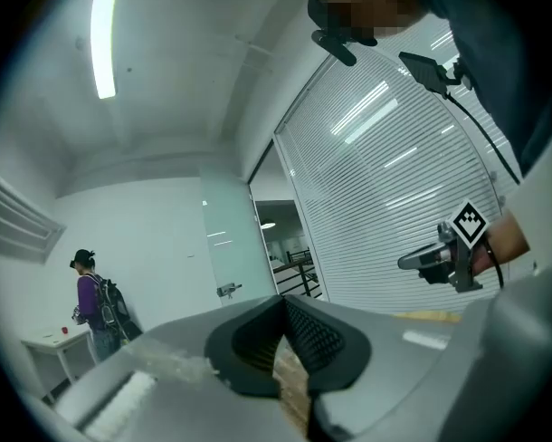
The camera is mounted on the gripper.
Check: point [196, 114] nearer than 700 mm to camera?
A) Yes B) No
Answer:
B
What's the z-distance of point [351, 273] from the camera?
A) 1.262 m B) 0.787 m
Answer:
B
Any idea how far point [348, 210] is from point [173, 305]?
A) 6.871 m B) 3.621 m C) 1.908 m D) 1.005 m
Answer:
C
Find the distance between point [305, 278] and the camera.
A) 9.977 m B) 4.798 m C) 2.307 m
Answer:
C
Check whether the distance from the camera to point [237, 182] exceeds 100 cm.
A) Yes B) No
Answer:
A
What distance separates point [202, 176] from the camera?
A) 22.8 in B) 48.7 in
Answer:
B
